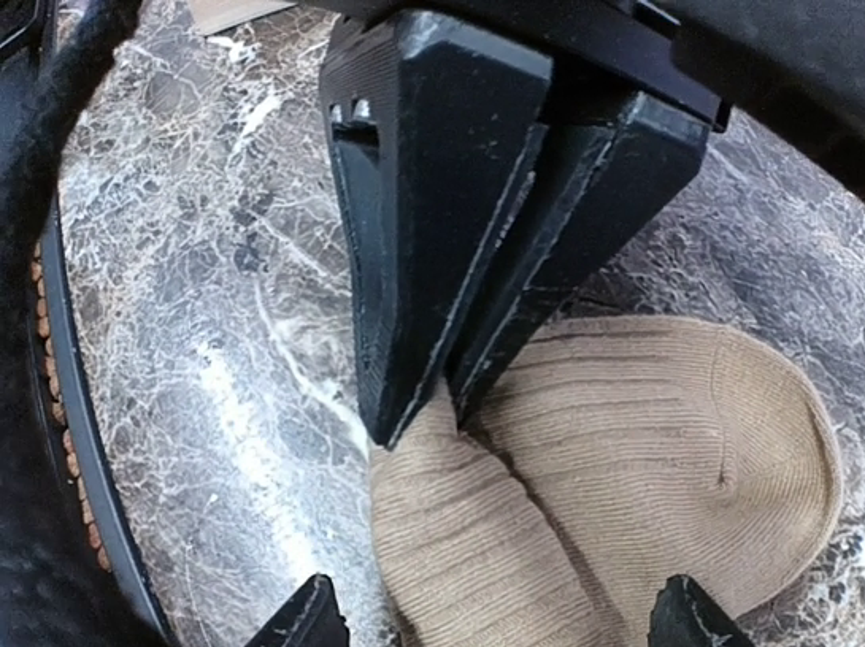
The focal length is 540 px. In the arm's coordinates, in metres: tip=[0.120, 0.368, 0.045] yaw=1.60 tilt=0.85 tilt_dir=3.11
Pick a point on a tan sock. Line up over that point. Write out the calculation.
Tan sock: pixel (664, 444)
Where the gripper would land: (494, 566)
Offset right in the image ≈ 0.040 m
Offset up in the image ≈ 0.025 m
Image right, in the arm's axes = (cos(yaw), sin(yaw)) = (cos(1.60), sin(1.60)) = (-0.029, 1.000)
Image up, in the arm's axes = (-sin(yaw), cos(yaw)) = (-1.000, -0.029)
Move = offset right × image right + offset up × image up = 0.040 × (-0.029, 1.000) + 0.025 × (-1.000, -0.029) = (-0.026, 0.039) m
Goal = tip + move = (0.120, 0.368) + (-0.026, 0.039) = (0.094, 0.407) m
Distance to move = √((-0.026)² + 0.039²) = 0.047 m
Lined up before the move (within 0.02 m)? 0.047 ≥ 0.02, so no
